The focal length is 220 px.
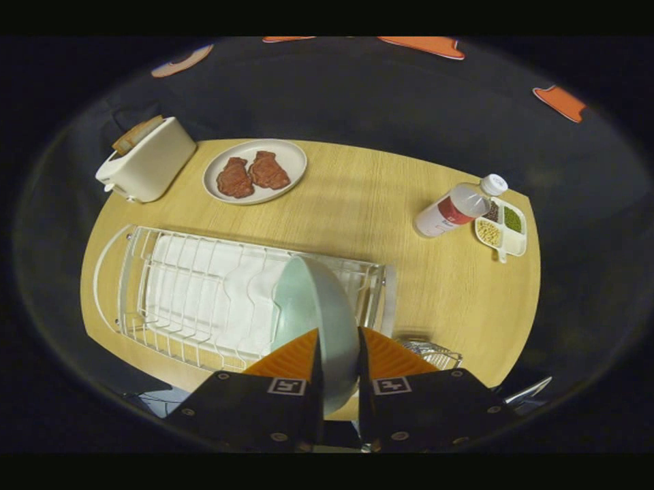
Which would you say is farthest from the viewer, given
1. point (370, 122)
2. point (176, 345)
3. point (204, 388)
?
point (370, 122)

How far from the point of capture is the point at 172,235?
34.1cm

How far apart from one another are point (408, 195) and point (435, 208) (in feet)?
0.36

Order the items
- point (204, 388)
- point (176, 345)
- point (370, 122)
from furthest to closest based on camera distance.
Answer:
point (370, 122)
point (176, 345)
point (204, 388)

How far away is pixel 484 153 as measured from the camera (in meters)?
0.38

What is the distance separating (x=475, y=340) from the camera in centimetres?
31.0

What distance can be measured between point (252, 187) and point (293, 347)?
335 millimetres

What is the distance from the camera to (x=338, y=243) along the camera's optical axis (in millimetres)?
355

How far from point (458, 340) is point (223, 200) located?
19.60 inches

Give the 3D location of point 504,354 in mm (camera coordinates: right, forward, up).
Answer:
(367, 294, -257)

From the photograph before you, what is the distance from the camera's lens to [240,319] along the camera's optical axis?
0.31m

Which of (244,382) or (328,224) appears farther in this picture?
(328,224)

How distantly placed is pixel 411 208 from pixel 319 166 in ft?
0.63

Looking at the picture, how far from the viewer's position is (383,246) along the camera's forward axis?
0.36 m

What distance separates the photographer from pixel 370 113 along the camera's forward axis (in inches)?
14.37

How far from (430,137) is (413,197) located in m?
0.17

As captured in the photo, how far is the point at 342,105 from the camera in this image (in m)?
0.36

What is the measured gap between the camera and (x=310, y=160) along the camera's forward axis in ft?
1.33

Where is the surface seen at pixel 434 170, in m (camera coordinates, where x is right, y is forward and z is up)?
(0.227, 0.412, 0.185)

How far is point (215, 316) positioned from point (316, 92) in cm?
49.0

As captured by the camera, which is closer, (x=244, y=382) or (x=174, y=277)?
(x=244, y=382)

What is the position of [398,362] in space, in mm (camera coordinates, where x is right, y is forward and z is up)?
(34, 87, -63)

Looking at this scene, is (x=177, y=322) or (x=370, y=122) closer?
(x=177, y=322)
